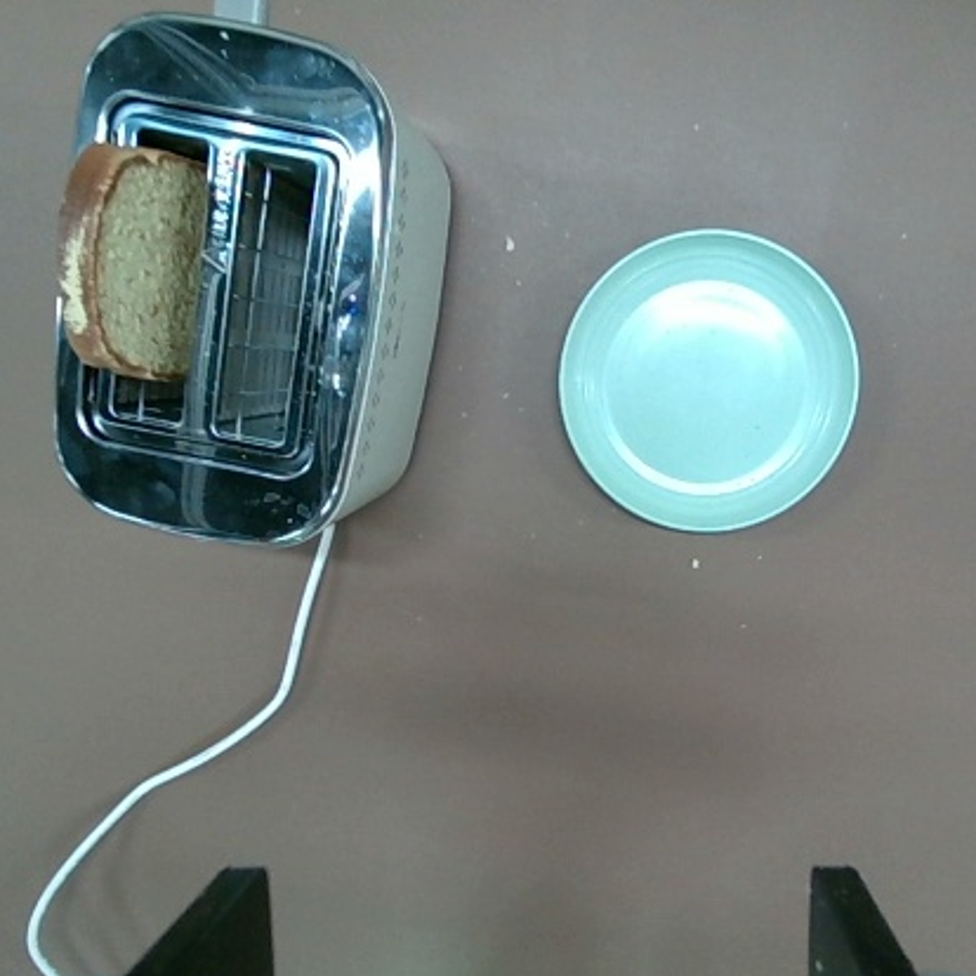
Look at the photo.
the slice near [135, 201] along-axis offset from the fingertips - 0.262 metres
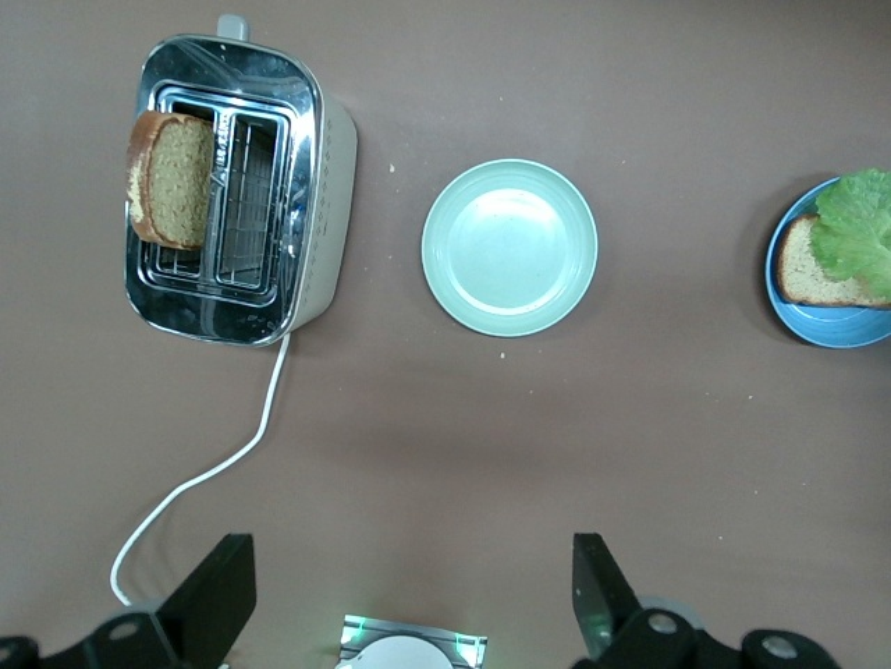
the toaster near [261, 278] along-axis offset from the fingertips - 0.303 metres
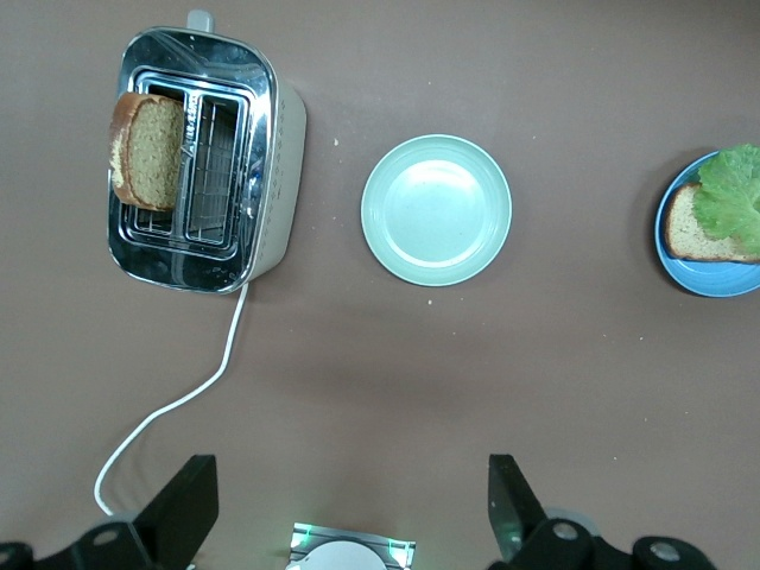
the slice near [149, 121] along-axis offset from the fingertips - 0.265 metres
